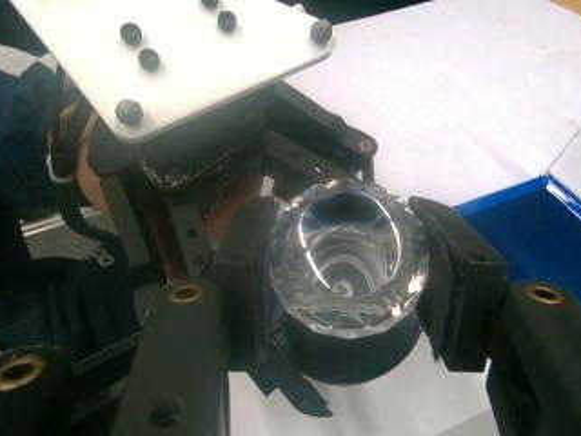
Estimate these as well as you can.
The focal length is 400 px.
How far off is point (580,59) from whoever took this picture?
Around 0.365 meters.
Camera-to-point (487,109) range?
About 0.330 meters from the camera.
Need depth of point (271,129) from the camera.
Somewhere near 0.161 meters.
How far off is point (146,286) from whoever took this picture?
Close to 0.136 meters.
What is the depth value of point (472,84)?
It's 0.357 meters away.
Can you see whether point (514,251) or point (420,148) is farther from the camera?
That's point (420,148).
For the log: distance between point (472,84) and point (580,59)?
That's roughly 0.114 meters.
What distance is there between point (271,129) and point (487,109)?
Straight line: 0.251 meters.
